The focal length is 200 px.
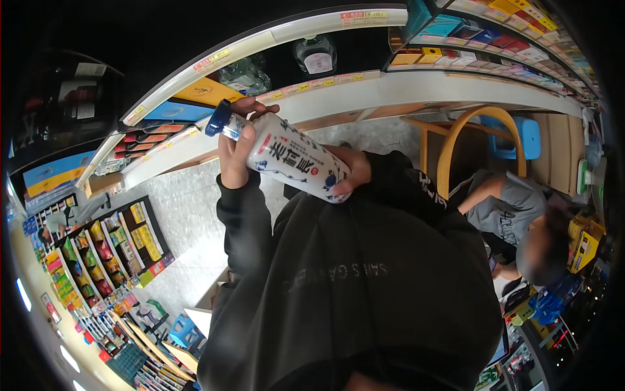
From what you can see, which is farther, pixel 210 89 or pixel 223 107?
pixel 210 89

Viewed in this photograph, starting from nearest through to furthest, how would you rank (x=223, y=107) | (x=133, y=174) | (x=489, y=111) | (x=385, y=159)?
(x=223, y=107), (x=385, y=159), (x=489, y=111), (x=133, y=174)

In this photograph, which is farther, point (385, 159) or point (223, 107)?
point (385, 159)

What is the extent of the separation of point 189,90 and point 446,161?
0.817m

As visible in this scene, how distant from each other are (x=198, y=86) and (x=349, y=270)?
448mm

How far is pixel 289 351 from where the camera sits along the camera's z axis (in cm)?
15.2

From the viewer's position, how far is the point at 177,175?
1.518 metres

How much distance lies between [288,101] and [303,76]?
0.284 ft

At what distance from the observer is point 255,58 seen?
394 millimetres

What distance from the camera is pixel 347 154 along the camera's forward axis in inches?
12.89

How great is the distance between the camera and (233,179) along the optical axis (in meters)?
0.247

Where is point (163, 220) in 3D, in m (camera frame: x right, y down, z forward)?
(-1.603, 0.247, 1.688)

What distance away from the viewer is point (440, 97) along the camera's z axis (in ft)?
1.545

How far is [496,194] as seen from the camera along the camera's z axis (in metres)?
0.562

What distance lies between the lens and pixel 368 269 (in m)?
0.223

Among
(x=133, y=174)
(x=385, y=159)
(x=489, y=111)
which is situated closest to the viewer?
(x=385, y=159)

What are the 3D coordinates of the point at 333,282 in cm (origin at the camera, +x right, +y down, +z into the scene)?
(2.2, 9.5, 20.9)

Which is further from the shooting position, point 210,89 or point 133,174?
point 133,174

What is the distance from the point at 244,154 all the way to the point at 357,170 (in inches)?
7.14

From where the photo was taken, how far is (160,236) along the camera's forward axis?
5.536 ft

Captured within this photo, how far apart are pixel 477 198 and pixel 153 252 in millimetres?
2639

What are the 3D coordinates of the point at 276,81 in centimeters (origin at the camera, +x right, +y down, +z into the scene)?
(-10.1, -31.0, 46.7)

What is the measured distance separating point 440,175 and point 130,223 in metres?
2.508
